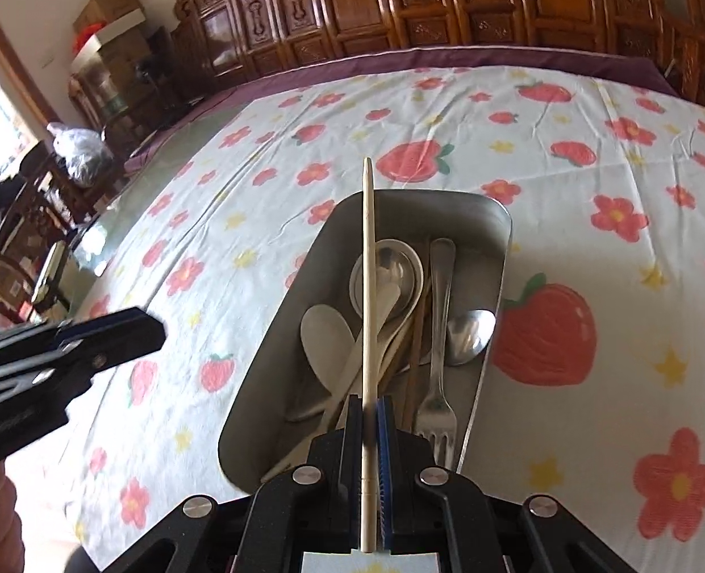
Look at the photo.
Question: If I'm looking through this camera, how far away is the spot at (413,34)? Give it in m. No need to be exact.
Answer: 0.98 metres

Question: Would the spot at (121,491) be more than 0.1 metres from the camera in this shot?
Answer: yes

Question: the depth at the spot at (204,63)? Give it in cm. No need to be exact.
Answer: 140 centimetres

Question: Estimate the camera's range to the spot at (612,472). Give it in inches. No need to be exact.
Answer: 5 inches

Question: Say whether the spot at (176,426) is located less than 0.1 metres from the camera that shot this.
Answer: no

